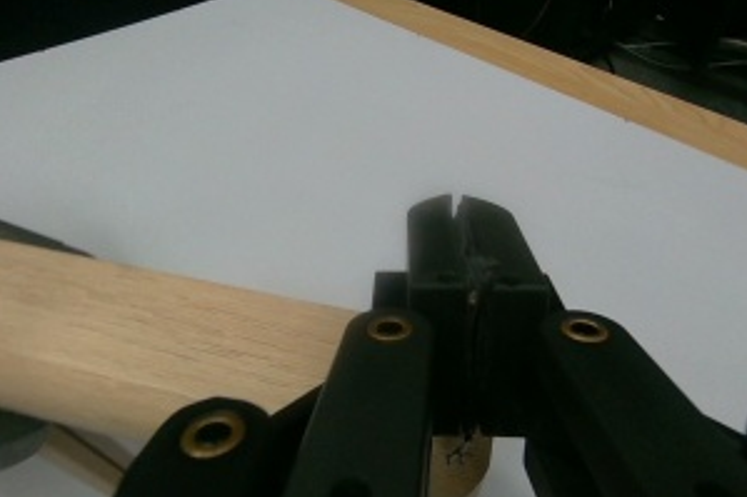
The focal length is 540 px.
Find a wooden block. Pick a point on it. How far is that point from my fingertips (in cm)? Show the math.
Where the fingertips would meet: pixel (443, 261), depth ≈ 11.2 cm
Wooden block: pixel (108, 338), depth ≈ 10.9 cm
Ahead = object depth - fingertip depth = 10.9 - 11.2 = -0.3 cm
Right of the fingertips ≈ -6.8 cm
Down from the fingertips ≈ 1.5 cm
Distance = √(ahead² + right² + down²) = √((-0.3)² + (-6.8)² + 1.5²) = 7.0 cm
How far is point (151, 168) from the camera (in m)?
0.331
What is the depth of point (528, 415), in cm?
8.0
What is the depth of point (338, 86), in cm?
40.9
